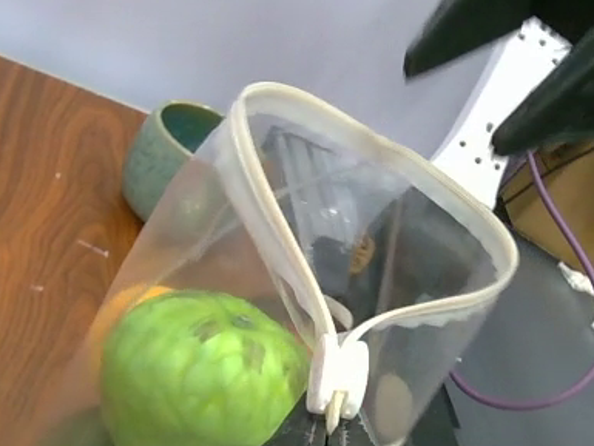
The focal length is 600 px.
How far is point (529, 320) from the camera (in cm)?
75.5
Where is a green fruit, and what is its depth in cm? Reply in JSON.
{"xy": [204, 374], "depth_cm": 17.7}
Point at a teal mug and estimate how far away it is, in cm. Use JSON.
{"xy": [173, 148], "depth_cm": 44.8}
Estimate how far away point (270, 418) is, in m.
0.174
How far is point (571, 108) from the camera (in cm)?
22.4
